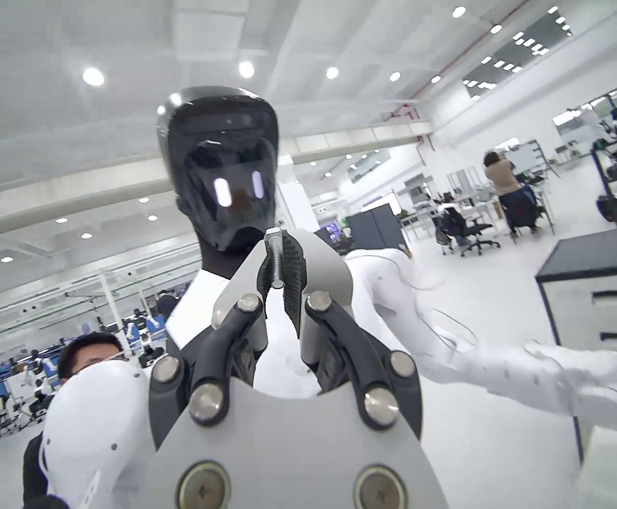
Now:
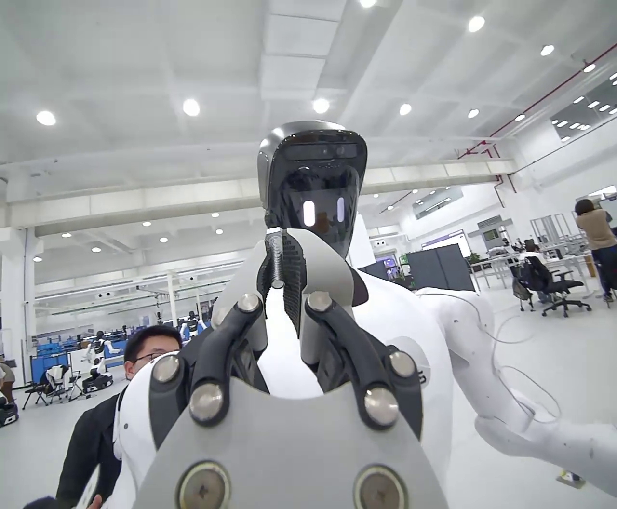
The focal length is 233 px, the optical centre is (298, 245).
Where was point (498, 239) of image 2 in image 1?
[422, 194]
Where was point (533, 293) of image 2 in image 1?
[452, 238]
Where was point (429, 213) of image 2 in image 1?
[363, 176]
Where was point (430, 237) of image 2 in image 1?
[365, 199]
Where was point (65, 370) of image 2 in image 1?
[6, 400]
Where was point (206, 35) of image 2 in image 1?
out of view
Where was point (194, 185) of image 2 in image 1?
[106, 169]
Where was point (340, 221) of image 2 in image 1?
[259, 196]
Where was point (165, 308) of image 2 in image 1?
[104, 311]
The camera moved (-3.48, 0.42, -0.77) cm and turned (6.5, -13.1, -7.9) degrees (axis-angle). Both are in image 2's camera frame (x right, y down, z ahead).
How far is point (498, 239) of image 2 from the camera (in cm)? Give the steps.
Same point in image 1: (422, 194)
Lens distortion: too large to triangulate
Depth by eye ≈ 560.2 cm
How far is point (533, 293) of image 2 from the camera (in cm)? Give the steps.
Same point in image 1: (452, 238)
Lens distortion: too large to triangulate
Depth by eye ≈ 360.6 cm
